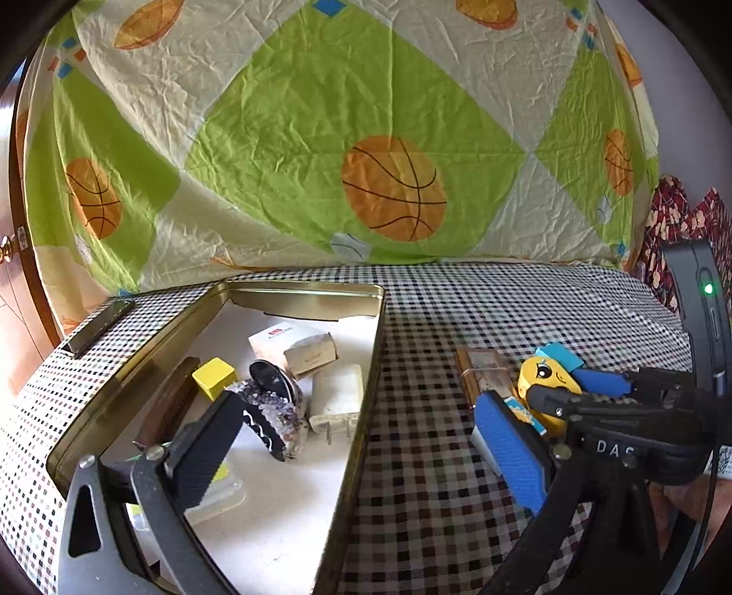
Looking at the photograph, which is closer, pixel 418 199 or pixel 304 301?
pixel 304 301

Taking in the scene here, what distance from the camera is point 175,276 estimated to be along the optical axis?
39.7 cm

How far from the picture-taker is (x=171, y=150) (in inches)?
11.56

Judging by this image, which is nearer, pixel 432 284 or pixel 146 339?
pixel 146 339

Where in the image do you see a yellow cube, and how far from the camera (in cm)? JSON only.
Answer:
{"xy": [214, 377], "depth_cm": 19.4}

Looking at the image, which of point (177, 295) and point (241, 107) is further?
point (177, 295)

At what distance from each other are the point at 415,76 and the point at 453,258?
301 millimetres

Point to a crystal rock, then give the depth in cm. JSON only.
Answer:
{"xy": [274, 412], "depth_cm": 16.1}

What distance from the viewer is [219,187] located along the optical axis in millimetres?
343

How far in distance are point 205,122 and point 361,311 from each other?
33.7 cm

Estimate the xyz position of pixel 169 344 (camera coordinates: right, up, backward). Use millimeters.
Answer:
(-182, -30, -225)

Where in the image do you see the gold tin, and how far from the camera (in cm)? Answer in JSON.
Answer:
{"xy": [301, 288], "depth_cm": 29.4}

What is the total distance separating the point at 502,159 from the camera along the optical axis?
35.2cm

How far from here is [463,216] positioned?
15.56 inches

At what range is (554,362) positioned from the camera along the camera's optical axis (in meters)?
0.187

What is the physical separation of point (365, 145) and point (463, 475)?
38.1cm

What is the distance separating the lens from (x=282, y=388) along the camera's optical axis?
0.567ft

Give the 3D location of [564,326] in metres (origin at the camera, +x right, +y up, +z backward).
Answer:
(0.261, -0.017, -0.284)

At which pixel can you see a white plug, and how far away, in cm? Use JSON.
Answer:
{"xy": [336, 398], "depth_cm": 18.1}

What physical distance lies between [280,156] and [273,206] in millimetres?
74

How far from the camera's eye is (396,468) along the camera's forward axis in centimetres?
15.8
